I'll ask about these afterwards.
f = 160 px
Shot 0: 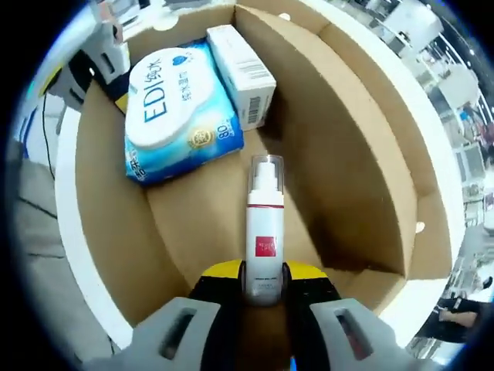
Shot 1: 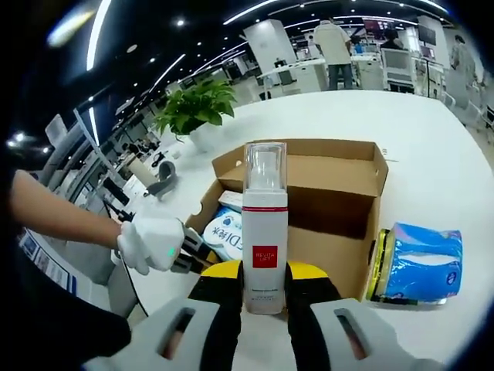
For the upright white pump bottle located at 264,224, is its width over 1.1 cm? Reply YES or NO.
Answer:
YES.
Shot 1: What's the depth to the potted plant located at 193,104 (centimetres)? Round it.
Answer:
54 cm.
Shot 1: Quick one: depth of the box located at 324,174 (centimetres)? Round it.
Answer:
25 cm.
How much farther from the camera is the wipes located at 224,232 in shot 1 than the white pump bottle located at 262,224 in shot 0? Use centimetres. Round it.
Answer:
17 cm.
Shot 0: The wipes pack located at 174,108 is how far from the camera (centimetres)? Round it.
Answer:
9 cm.
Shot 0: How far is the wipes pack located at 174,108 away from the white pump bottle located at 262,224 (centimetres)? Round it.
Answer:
9 cm.
